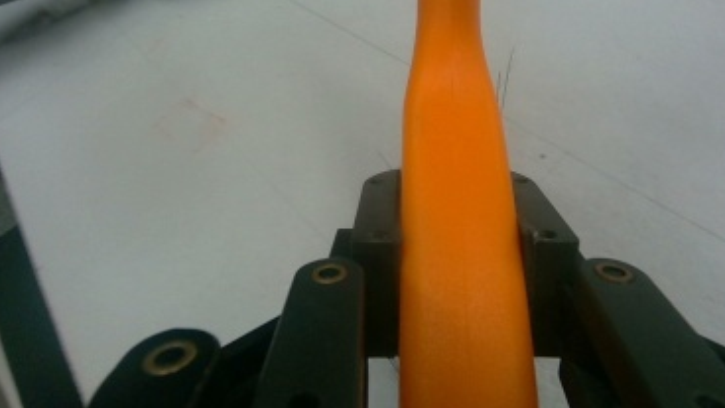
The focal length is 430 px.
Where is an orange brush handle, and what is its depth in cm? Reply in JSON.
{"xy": [467, 369], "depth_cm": 6.7}
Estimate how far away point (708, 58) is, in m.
0.183
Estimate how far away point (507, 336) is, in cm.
7.1
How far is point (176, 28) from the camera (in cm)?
29.3
